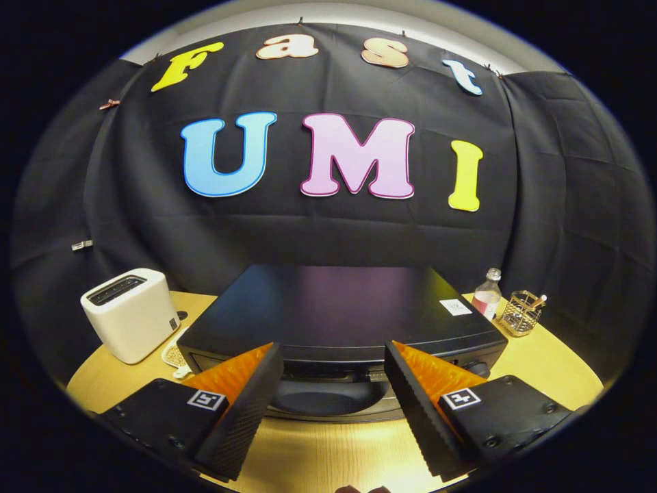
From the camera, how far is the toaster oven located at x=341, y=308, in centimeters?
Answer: 23.8 centimeters
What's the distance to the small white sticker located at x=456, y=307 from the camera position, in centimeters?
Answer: 23.0 centimeters
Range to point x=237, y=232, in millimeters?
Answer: 661 millimeters
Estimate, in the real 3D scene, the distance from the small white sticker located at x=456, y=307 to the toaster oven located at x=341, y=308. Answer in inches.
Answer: 5.5 inches
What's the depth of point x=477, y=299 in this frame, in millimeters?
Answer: 375 millimeters
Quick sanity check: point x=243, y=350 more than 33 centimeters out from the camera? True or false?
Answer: false
